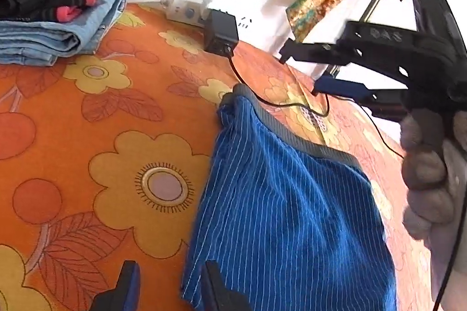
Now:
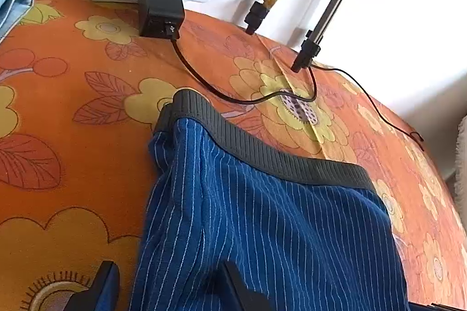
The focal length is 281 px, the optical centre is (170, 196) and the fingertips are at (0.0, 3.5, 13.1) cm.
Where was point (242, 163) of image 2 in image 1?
[272, 132]
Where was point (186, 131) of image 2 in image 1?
[242, 102]
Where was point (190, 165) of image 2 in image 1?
[246, 121]
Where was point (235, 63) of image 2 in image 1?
[269, 81]
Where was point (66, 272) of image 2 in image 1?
[166, 163]
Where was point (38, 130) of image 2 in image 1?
[145, 90]
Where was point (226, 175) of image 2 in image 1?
[263, 135]
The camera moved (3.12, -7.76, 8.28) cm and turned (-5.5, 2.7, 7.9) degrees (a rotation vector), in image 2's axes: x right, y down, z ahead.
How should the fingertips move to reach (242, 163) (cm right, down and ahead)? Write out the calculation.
Same point in image 1: (272, 132)
Lens distortion: too large to triangulate
Depth by eye: about 16.5 cm
Right of the camera = (x - centre x) * depth / focal length = (242 - 170) * 16.5 / 281 = 4.2 cm
Down from the camera = (y - centre y) * depth / focal length = (163 - 196) * 16.5 / 281 = -1.9 cm
Offset = (right, down, depth) - fingertips = (4.2, -1.9, 16.5) - (0.0, 3.5, 13.1) = (4.2, -5.4, 3.4) cm
Between the fingers? no
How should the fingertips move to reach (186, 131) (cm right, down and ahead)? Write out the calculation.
Same point in image 1: (242, 102)
Lens distortion: too large to triangulate
Depth by eye: about 14.4 cm
Right of the camera = (x - centre x) * depth / focal length = (186 - 170) * 14.4 / 281 = 0.8 cm
Down from the camera = (y - centre y) * depth / focal length = (131 - 196) * 14.4 / 281 = -3.3 cm
Offset = (right, down, depth) - fingertips = (0.8, -3.3, 14.4) - (0.0, 3.5, 13.1) = (0.8, -6.8, 1.3) cm
Between the fingers? no
